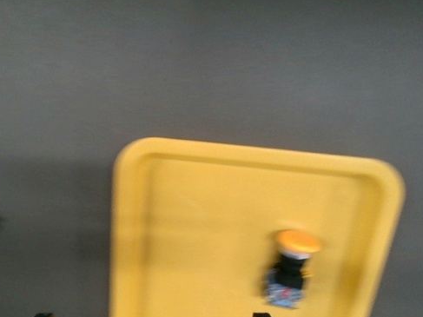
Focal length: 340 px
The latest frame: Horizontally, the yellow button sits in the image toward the right.
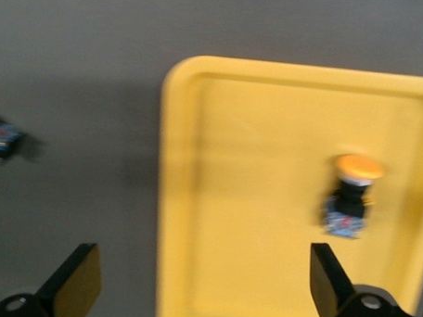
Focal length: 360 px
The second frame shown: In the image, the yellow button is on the right.
